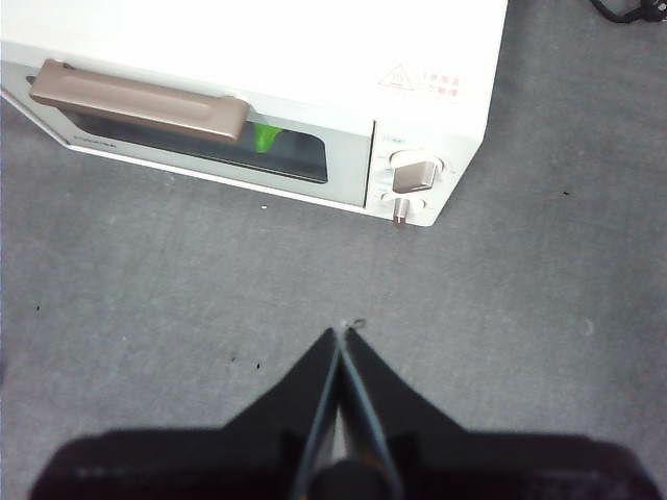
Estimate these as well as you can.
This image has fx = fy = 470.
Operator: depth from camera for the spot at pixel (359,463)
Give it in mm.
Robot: 83 mm
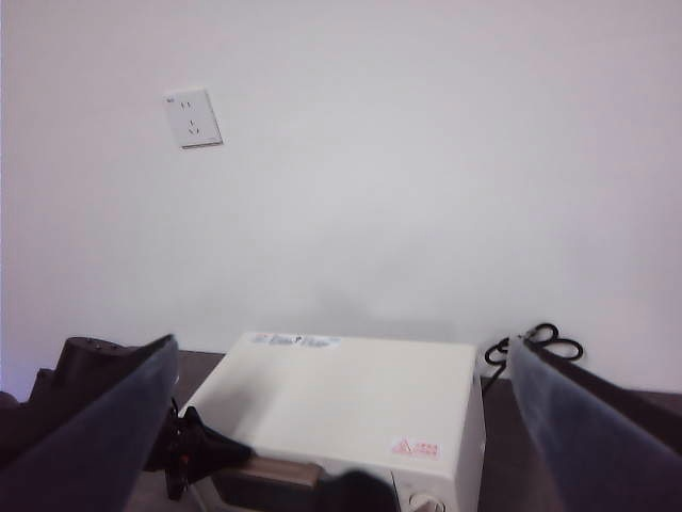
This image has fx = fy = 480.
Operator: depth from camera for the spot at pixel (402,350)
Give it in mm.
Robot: 639 mm
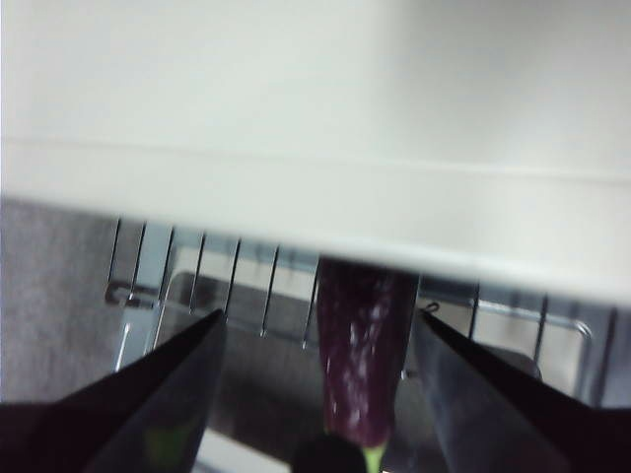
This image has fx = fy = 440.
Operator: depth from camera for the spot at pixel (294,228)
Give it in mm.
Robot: 58 mm
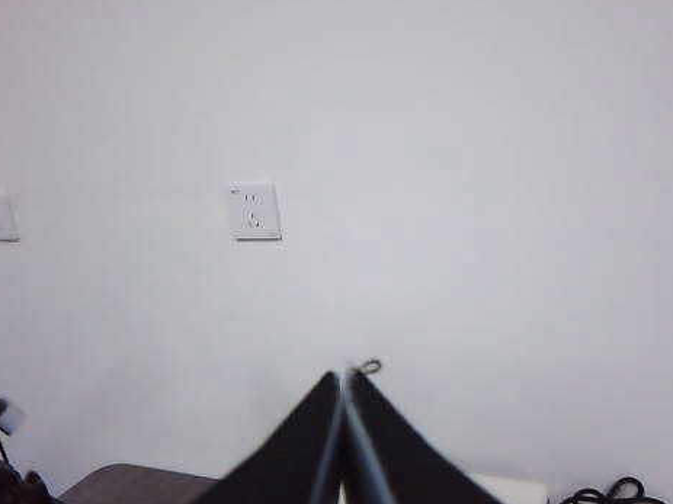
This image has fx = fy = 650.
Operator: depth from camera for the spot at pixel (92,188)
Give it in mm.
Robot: 1123 mm
